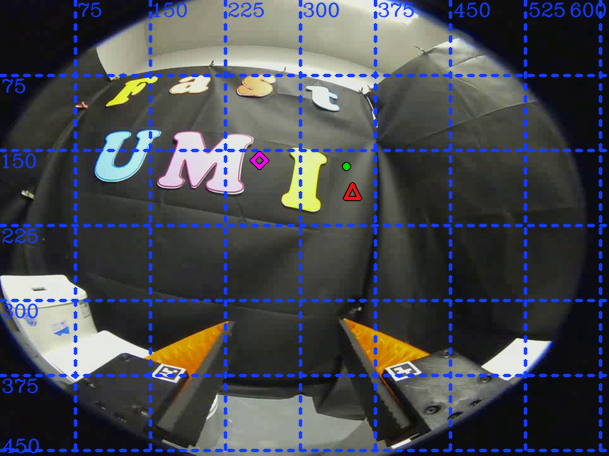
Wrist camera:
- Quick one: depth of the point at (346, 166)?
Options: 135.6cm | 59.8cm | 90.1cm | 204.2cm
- 90.1cm
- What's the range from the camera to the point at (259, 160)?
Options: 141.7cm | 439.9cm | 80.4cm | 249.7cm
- 80.4cm
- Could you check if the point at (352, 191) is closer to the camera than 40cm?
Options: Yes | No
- No
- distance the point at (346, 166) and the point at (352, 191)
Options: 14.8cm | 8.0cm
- 14.8cm
